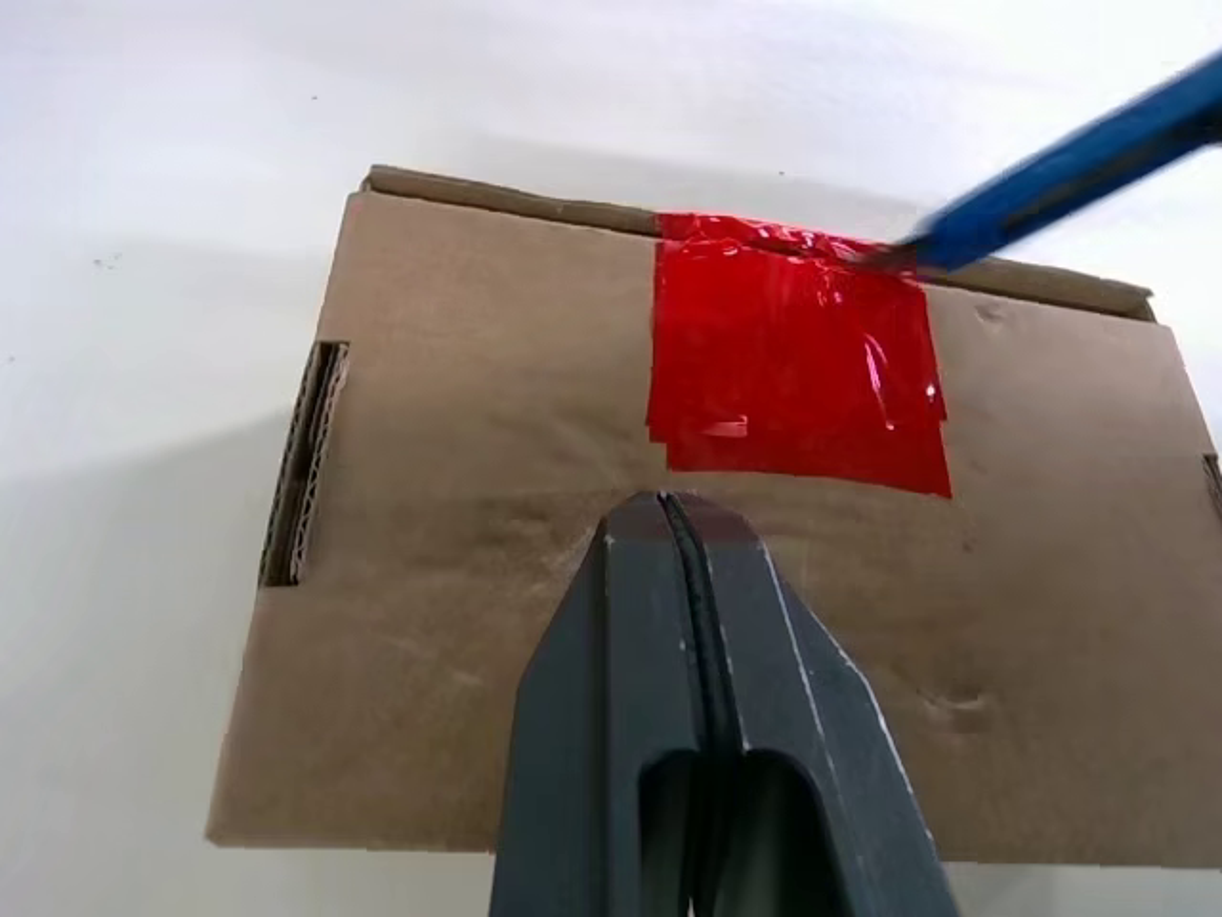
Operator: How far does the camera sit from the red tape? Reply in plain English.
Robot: It's about 0.12 m away.
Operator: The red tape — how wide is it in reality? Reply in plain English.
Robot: My estimate is 0.05 m.
